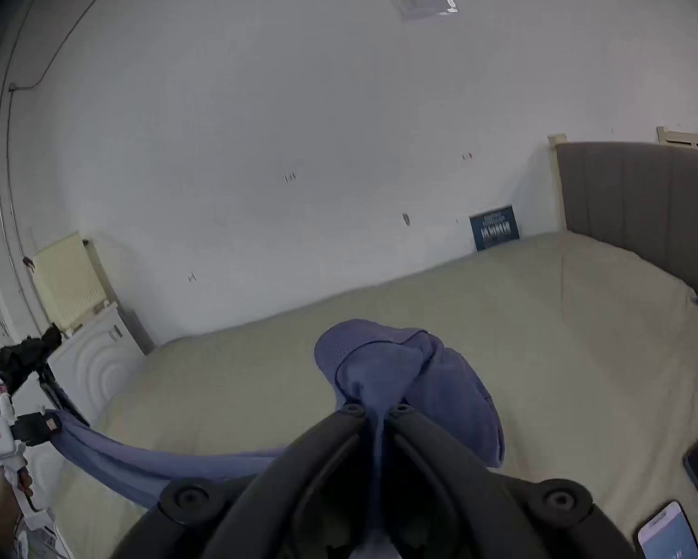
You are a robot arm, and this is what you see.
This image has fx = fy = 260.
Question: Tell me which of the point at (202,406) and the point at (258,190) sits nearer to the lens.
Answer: point at (202,406)

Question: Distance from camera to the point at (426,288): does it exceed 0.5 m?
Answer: yes

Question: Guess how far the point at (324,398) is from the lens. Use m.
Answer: 0.497

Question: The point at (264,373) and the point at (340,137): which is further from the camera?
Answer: point at (340,137)

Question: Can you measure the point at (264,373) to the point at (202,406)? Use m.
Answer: 0.206

